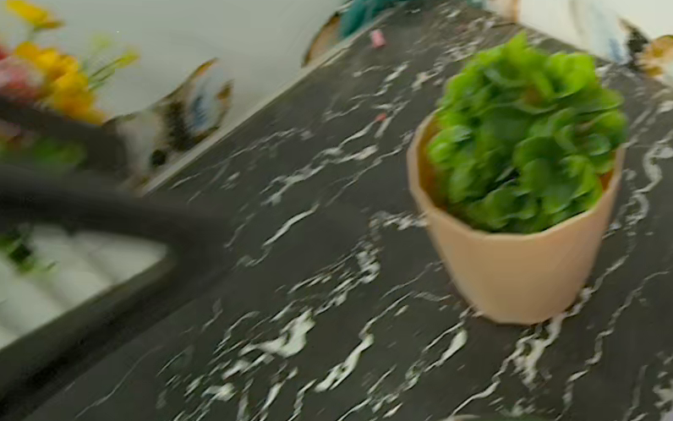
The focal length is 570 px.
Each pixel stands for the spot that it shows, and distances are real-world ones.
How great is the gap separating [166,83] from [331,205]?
259mm

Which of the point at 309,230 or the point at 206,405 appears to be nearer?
the point at 206,405

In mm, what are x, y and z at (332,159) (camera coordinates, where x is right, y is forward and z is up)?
(1, 604, 46)

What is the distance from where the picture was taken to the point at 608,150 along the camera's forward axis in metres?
0.335

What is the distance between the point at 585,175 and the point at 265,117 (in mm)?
422

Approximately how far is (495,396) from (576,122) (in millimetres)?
189

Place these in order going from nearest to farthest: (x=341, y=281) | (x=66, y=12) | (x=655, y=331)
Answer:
(x=655, y=331)
(x=341, y=281)
(x=66, y=12)

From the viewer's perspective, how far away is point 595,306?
1.325ft

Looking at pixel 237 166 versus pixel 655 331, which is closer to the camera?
pixel 655 331

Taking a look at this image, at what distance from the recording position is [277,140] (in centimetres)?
64.7

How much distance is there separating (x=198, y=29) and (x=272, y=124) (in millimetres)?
132

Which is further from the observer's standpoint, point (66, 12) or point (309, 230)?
point (66, 12)

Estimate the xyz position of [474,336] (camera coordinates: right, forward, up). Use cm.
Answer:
(10.5, 42.3, -9.1)

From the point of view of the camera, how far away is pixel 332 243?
0.532 meters

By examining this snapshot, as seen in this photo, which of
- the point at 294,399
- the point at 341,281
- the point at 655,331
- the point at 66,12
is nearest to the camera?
the point at 655,331

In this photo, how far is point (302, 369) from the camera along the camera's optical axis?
45.5 centimetres

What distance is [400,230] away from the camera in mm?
515

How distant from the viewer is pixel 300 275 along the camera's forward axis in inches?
20.36

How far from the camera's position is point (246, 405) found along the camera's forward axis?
451 millimetres

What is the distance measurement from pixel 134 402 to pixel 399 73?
15.87 inches

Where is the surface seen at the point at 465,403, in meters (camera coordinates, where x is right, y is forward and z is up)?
(0.091, 0.392, -0.130)

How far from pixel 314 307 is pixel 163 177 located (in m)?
0.256

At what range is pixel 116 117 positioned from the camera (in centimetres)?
69.2
